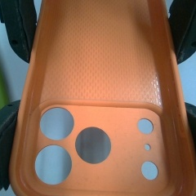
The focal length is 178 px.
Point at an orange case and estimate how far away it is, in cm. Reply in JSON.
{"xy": [92, 82], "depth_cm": 8.7}
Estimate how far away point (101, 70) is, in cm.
8.9
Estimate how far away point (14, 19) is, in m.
0.080
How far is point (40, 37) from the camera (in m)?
0.093
